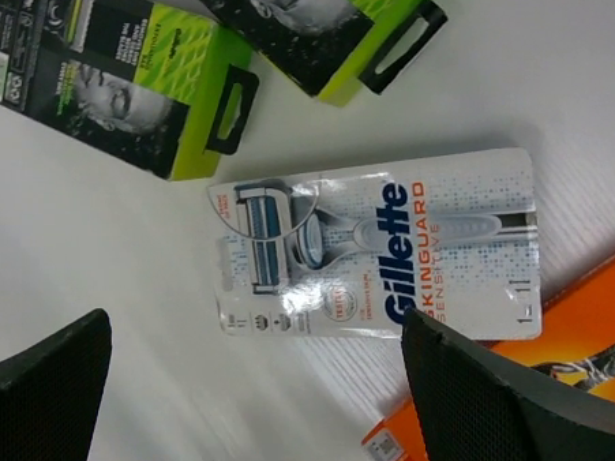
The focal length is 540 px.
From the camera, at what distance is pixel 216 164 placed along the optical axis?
35.9 cm

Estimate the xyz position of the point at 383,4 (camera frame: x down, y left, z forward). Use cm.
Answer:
(-11.0, -3.7, 26.6)

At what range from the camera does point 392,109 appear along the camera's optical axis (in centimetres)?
32.5

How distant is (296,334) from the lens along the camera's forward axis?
34.5 centimetres

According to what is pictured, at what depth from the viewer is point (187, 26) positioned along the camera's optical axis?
0.300m

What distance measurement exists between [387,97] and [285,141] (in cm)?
6.9

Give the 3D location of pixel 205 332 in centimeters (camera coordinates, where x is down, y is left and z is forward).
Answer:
(7.5, 7.6, 38.7)

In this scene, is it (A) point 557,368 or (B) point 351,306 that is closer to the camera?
(A) point 557,368

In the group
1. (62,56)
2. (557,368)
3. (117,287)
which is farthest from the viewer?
(117,287)

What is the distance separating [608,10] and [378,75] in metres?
0.118

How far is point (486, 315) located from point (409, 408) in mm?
74

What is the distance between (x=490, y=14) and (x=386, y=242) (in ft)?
0.447

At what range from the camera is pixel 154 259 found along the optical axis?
393 millimetres

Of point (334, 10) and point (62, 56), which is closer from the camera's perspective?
point (334, 10)

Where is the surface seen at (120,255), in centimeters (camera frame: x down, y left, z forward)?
(2.0, 14.5, 40.2)

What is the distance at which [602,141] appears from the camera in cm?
29.5

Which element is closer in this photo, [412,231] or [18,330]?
[412,231]

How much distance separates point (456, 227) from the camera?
303mm

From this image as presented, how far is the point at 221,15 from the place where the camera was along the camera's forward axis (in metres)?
0.294

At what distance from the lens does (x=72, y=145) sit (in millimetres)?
402

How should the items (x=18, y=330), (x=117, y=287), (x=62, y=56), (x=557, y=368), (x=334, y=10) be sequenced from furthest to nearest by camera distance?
1. (x=18, y=330)
2. (x=117, y=287)
3. (x=62, y=56)
4. (x=557, y=368)
5. (x=334, y=10)

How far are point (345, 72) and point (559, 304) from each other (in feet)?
0.545

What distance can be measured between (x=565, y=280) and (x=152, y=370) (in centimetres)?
29.5
